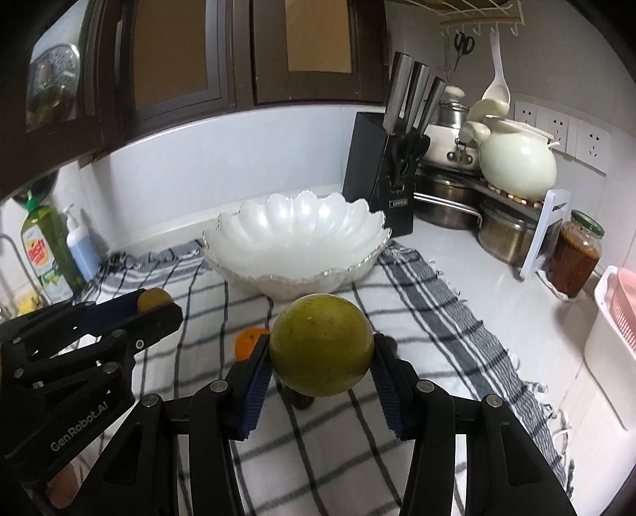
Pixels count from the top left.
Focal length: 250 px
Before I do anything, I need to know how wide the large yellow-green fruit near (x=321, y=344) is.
About 0.046m, judging by the image.
